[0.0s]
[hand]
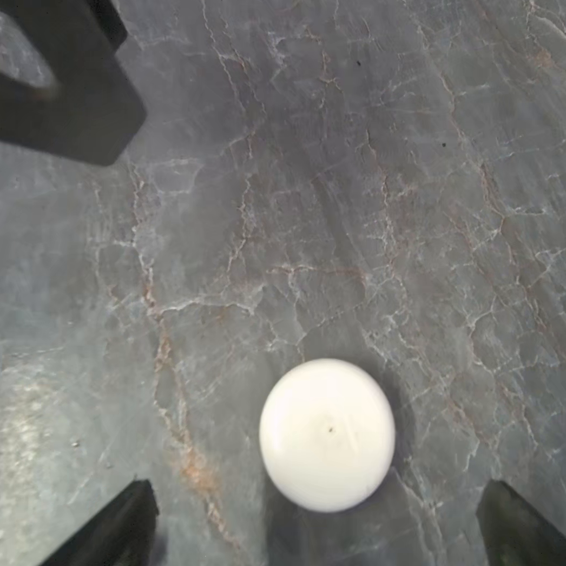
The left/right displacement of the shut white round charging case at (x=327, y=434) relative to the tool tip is 0.2 inches right.
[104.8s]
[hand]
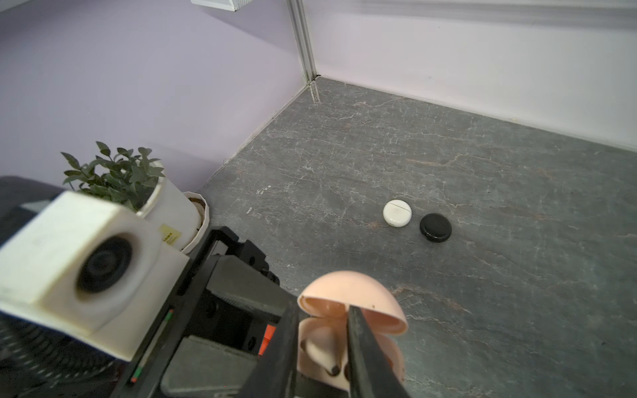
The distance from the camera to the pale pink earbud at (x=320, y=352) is 3.5 inches.
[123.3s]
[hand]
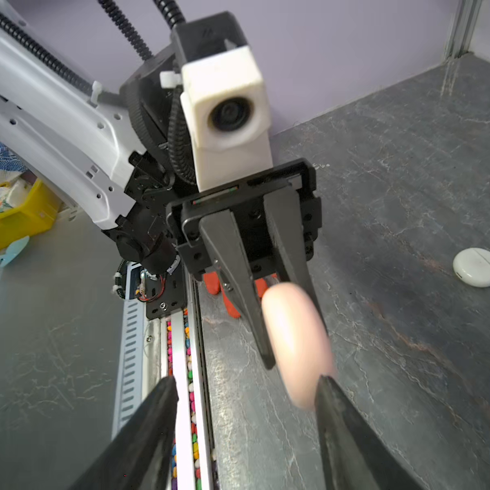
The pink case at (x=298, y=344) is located 1.1 inches from the end effector's fingertips.
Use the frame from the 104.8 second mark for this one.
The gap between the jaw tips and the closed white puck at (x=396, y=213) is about 13.4 inches.
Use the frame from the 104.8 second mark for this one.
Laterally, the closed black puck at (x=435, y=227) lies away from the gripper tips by 7.7 inches right.
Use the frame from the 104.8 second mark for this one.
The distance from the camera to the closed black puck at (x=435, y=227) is 14.9 inches.
